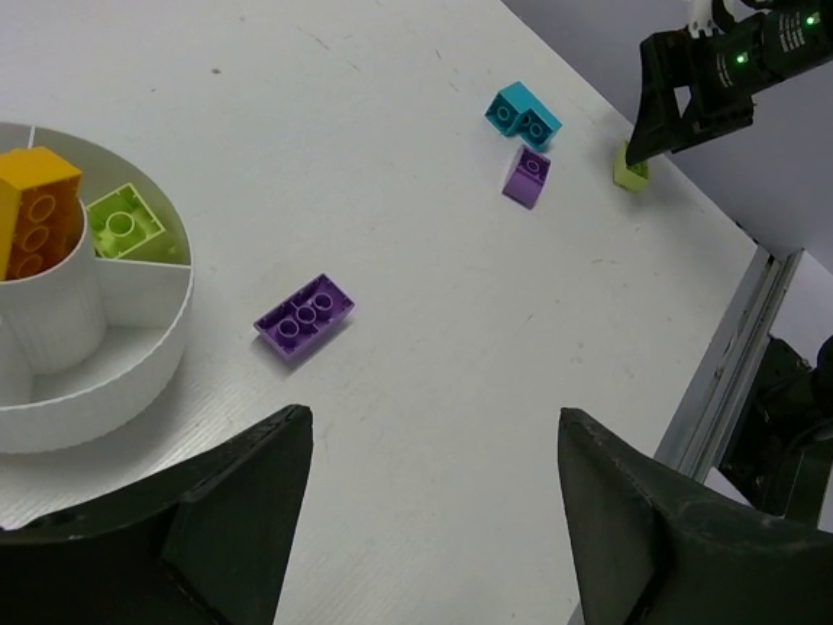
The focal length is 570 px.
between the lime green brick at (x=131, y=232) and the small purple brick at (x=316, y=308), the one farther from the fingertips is the small purple brick.
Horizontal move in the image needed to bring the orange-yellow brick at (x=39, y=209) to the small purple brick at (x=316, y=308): right.
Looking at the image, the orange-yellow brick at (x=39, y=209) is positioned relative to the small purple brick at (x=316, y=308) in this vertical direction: up.
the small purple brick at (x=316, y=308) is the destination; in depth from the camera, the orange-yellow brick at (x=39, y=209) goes farther
